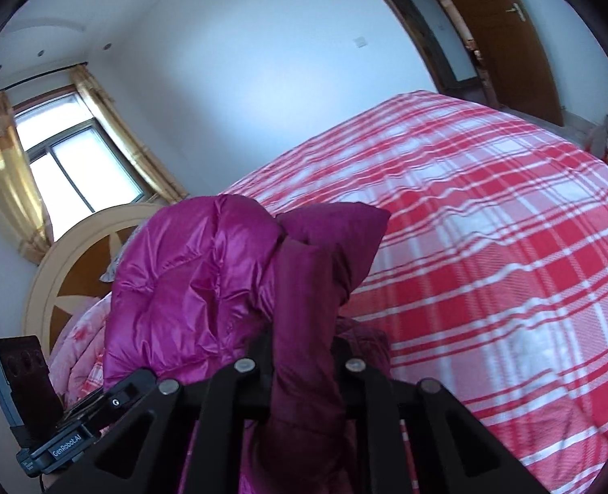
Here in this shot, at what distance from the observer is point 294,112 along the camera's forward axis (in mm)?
1942

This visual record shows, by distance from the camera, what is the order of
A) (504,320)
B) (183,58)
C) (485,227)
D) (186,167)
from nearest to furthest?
(504,320) < (485,227) < (183,58) < (186,167)

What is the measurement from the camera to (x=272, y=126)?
6.664 ft

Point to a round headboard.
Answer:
(71, 271)

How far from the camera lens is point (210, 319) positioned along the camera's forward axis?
0.120 m

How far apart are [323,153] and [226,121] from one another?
1655mm

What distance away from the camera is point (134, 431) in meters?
0.044

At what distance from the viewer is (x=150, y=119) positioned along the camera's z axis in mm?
1978

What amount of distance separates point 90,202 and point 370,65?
2444 millimetres

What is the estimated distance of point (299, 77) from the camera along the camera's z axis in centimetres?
175.5

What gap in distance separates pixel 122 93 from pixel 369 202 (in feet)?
9.090

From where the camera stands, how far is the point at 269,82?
1799mm

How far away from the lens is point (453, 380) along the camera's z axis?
14.1 centimetres

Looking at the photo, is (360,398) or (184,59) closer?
(360,398)

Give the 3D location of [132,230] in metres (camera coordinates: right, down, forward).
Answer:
(-1.189, -0.128, 1.420)

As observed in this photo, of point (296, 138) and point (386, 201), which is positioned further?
point (296, 138)

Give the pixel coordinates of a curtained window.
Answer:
[71, 162]

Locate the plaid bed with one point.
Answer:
(485, 263)

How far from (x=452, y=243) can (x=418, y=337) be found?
117mm

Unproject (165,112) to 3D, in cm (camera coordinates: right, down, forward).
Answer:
(-138.4, -137.6, 195.1)
